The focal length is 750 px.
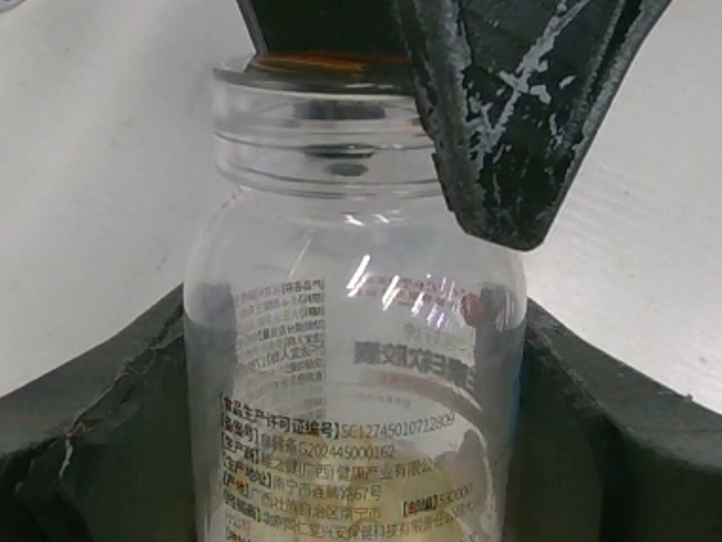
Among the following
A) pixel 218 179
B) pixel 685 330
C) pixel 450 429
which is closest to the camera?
pixel 450 429

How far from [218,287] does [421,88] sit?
3.9 cm

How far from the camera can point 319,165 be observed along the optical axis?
8.9cm

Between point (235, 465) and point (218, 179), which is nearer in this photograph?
point (235, 465)

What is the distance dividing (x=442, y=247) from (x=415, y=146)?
0.01 m

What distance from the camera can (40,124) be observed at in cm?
31.0

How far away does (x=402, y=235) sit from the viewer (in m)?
0.09

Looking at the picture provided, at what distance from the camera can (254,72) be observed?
0.289ft

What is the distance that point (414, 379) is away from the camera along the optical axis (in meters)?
0.09

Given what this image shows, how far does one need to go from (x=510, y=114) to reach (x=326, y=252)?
2.8cm

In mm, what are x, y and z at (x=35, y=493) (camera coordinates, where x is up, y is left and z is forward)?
(-19, 28, 64)

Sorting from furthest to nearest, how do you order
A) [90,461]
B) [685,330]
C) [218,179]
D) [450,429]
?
[218,179] → [685,330] → [450,429] → [90,461]

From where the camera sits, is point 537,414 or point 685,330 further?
point 685,330

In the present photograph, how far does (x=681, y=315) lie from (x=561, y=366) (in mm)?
195

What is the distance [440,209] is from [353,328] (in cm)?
1.9

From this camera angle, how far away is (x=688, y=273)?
10.82 inches

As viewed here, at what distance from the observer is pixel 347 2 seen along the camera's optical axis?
0.11 metres

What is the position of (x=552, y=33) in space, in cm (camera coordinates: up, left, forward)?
(2.6, -2.1, 7.8)

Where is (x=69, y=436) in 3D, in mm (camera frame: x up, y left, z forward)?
(-16, 29, 74)

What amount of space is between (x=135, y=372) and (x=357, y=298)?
1.19 inches

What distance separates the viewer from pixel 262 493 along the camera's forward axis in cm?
9.9

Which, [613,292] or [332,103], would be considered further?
[613,292]

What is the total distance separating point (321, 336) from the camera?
93 mm
